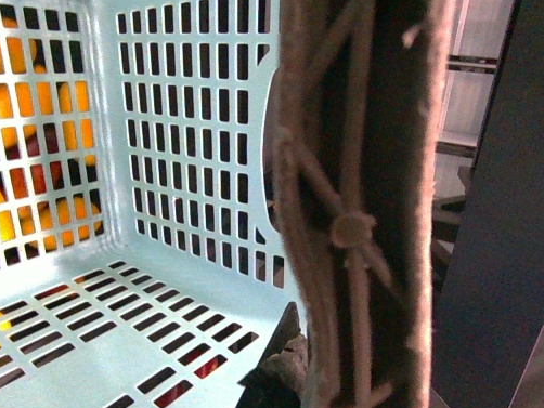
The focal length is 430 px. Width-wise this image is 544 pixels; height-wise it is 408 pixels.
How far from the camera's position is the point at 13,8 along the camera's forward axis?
0.285m

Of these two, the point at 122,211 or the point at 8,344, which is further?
the point at 122,211

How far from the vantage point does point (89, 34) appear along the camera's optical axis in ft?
1.064

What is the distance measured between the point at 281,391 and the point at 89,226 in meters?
0.324

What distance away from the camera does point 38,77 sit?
305 mm

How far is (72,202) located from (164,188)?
0.074 meters

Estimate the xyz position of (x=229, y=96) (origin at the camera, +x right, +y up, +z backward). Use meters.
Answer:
(-0.028, 0.071, -0.293)

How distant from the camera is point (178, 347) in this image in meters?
0.276

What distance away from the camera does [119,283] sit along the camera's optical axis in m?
0.337

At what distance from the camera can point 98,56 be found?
12.99 inches

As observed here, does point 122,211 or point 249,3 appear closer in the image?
point 249,3

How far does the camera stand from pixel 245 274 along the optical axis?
32.4cm

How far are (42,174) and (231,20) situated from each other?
17.6 centimetres

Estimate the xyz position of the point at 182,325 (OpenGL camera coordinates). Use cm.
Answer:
(-6.2, -8.4, -29.6)

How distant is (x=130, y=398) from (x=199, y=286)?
0.353 ft

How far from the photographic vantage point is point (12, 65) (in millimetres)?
290

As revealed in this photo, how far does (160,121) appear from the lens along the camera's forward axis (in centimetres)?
32.6

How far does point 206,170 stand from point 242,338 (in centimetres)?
12.3

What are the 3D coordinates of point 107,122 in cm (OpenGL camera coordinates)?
(-13.0, 6.4, -34.9)
